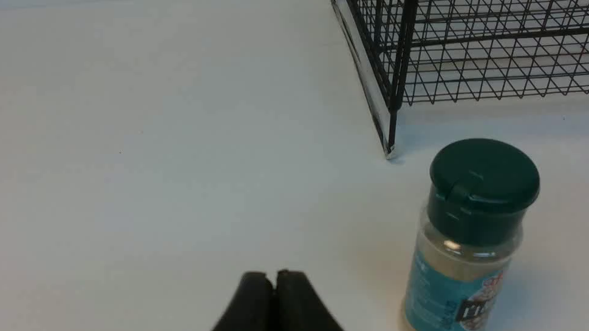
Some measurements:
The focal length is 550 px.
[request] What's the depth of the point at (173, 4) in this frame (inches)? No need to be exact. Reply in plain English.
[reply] The point at (173, 4) appears at a camera distance of 22 inches.
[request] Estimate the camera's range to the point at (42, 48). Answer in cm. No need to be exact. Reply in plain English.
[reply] Looking through the camera, the point at (42, 48) is about 49 centimetres away.
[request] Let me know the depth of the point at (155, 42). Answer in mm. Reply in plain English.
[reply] The range from the camera to the point at (155, 42) is 491 millimetres.
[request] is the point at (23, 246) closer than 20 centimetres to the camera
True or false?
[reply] false
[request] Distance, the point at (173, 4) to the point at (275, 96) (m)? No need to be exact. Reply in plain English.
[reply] Measured point to point, the point at (173, 4) and the point at (275, 96) are 0.19 metres apart.
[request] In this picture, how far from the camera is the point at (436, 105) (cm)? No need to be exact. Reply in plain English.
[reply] From the viewpoint of this photo, the point at (436, 105) is 42 centimetres away.
